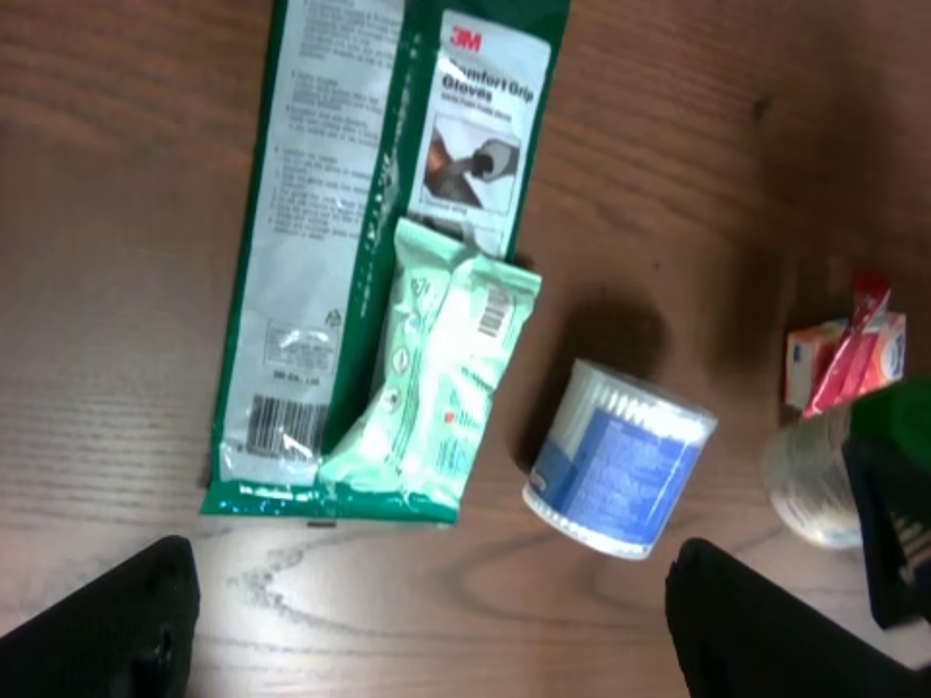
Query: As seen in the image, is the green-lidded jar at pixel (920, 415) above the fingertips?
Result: yes
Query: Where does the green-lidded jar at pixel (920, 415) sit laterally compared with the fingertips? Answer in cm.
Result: 22.0cm right
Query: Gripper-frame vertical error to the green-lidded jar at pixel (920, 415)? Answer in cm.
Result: 7.6cm down
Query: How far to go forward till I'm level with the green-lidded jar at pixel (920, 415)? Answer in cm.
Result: about 16.6cm
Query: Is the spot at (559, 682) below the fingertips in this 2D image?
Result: yes
